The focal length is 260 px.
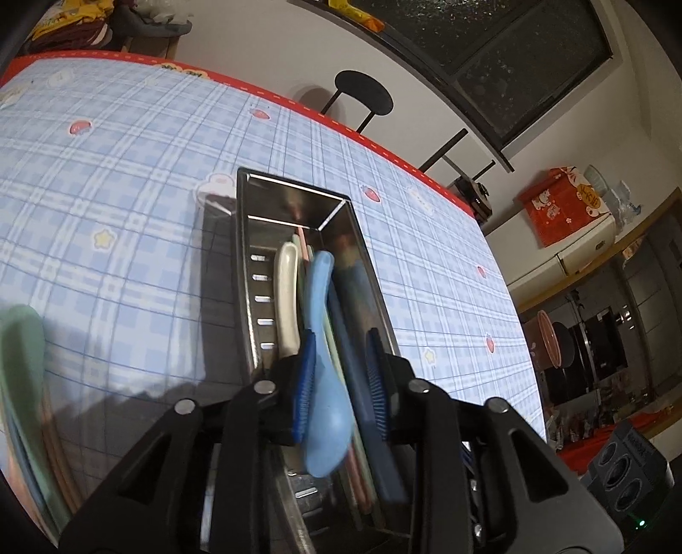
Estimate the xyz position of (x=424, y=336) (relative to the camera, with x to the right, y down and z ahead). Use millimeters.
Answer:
(85, 64, 252)

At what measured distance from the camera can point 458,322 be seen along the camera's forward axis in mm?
304

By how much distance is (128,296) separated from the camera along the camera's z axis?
11.5 centimetres

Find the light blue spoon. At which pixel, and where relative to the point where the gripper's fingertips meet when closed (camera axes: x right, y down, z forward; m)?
[324,362], offset (-0.009, 0.017, 0.017)

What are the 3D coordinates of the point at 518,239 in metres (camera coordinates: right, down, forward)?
(1.235, -0.239, 1.521)

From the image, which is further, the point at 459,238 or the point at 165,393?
the point at 459,238

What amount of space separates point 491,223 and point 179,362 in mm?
2215

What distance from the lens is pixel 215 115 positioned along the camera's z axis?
0.770ft

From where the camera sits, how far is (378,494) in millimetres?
128

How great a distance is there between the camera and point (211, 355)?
132mm

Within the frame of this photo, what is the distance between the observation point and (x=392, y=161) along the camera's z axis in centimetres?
45.5

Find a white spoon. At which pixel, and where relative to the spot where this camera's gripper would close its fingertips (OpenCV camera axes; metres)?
[284, 298], offset (-0.037, -0.018, 0.040)

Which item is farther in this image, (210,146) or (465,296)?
(465,296)

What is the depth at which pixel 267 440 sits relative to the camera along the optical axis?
0.066 meters

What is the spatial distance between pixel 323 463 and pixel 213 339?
0.093 m

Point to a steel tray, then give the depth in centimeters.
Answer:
[242, 273], 12.6 centimeters

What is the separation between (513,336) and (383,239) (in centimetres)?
33.9

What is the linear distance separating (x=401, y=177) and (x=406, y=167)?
0.068m

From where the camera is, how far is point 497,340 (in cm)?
35.6

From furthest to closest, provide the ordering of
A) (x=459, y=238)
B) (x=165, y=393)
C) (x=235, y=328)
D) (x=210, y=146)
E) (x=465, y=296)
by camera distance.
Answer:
(x=459, y=238) > (x=465, y=296) > (x=210, y=146) > (x=235, y=328) > (x=165, y=393)

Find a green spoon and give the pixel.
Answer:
[21, 350]
